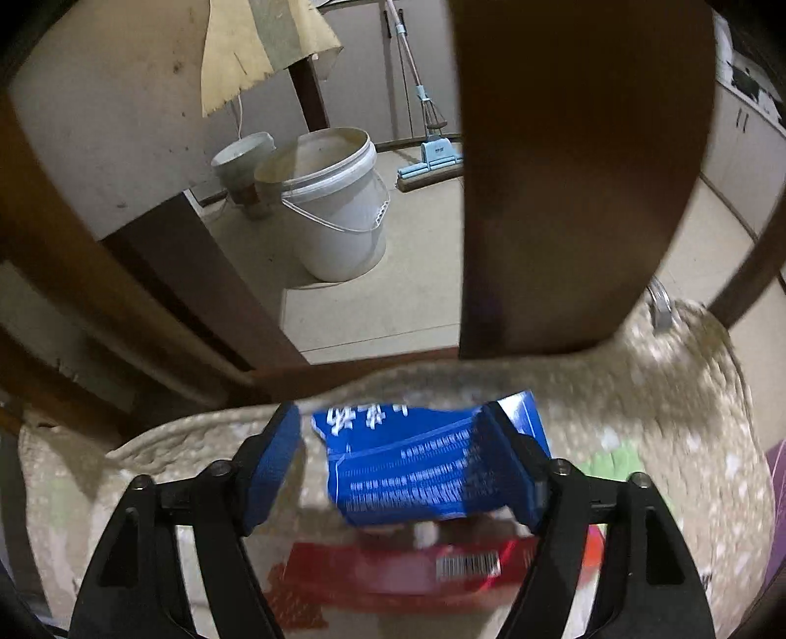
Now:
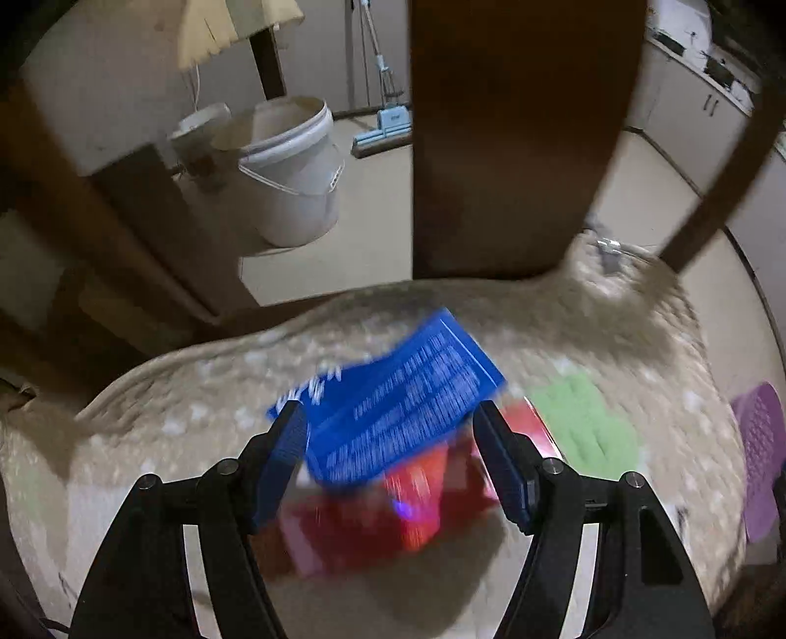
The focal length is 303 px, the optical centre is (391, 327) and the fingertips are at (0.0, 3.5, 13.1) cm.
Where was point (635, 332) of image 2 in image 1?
[682, 396]
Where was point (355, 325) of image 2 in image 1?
[397, 400]
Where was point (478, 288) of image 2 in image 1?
[527, 366]
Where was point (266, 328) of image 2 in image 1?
[305, 396]
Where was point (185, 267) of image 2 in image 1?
[213, 321]
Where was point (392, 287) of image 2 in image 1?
[436, 367]
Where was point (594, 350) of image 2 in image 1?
[640, 421]
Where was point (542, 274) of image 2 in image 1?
[594, 345]
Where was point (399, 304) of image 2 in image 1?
[442, 383]
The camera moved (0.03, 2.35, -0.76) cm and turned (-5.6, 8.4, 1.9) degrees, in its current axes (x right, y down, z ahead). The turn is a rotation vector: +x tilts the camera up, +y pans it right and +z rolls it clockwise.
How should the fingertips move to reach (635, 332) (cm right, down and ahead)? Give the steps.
Match in image 1: (682, 396)
Lens distortion: too large to triangulate
Estimated depth ≈ 16.6 cm
Right of the camera ≈ 17.7 cm
Down from the camera ≈ 0.4 cm
From the fingertips = (right, down, depth) - fingertips = (17.7, 0.4, 16.6) - (0.0, 3.5, 13.1) = (17.7, -3.1, 3.5) cm
Would closing now pinch that exact spot? no
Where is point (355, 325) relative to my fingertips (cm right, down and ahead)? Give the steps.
Match in image 1: (397, 400)
Lens distortion: small
Corrected for the turn = (397, 400) rotated by (5.6, -8.4, -1.9) degrees = (355, 370)
Disparity in y = 370 - 325 = 45 px
Pixels from centre = 370 - 327 = 43 px
Depth = (focal length · move down - pixels from centre · move ahead) / disparity = (303 · 2.35 - 43 · (-0.76)) / 45 = (712.05 - (-32.68)) / 45 = 744.73 / 45 = 16.5 cm
Right of the camera = (x - centre x) · depth / focal length = (355 - 391) · 16.5 / 303 = -2.0 cm
Down from the camera = (y - centre y) · depth / focal length = (325 - 327) · 16.5 / 303 = -0.1 cm
From the fingertips = (right, down, depth) - fingertips = (-2.0, -0.1, 16.5) - (0.0, 3.5, 13.1) = (-2.0, -3.6, 3.4) cm
Would closing now pinch that exact spot? no
